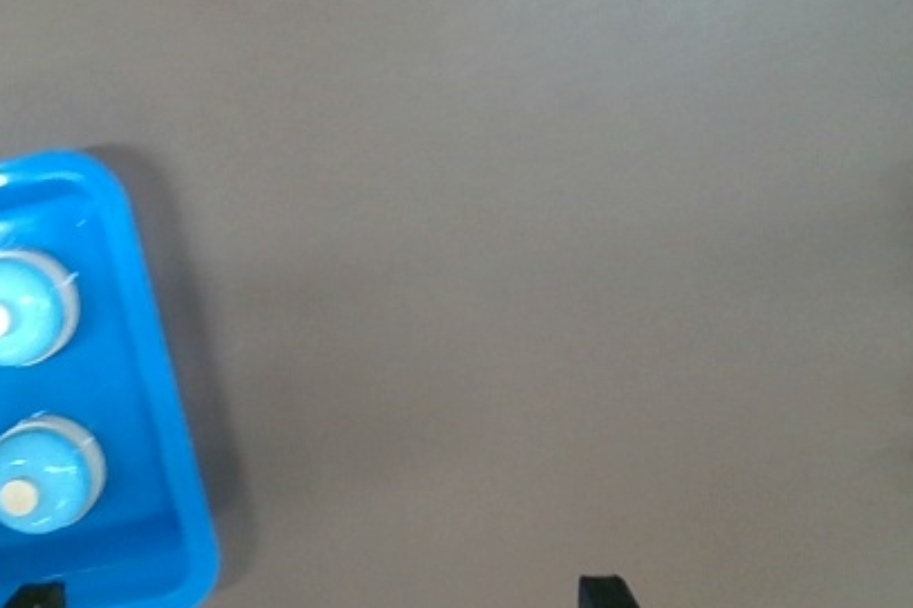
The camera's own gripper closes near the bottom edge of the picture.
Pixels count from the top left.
To line the gripper up with the bells at pixel column 12, row 308, it should move 17.6 cm to the left and 1.2 cm up.
The forward distance from the fingertips along the approach axis to the bells at pixel column 12, row 308 is 28.8 cm.
